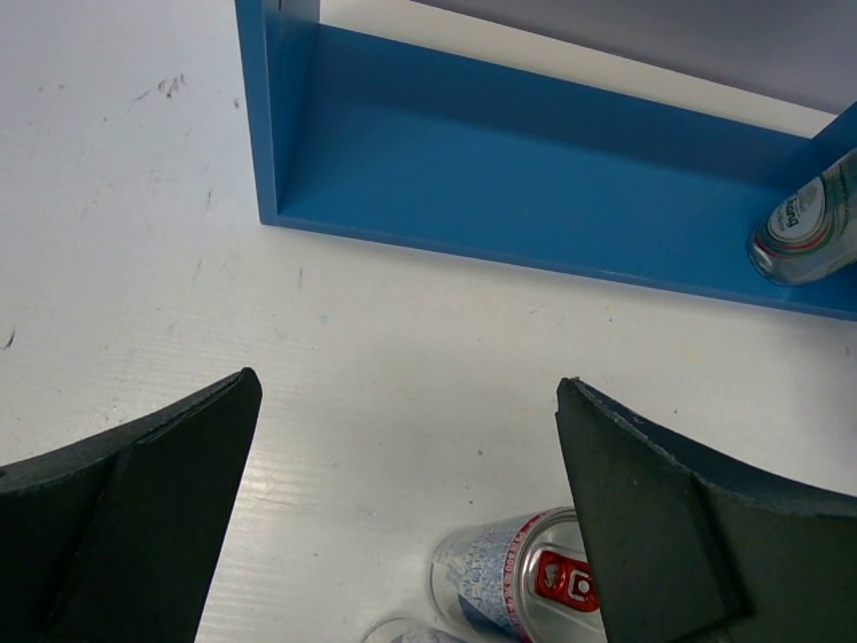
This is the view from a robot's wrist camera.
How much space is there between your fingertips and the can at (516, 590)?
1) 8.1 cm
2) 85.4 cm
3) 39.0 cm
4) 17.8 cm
1
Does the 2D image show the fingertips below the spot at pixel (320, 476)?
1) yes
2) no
2
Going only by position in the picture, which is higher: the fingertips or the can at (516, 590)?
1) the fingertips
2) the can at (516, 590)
1
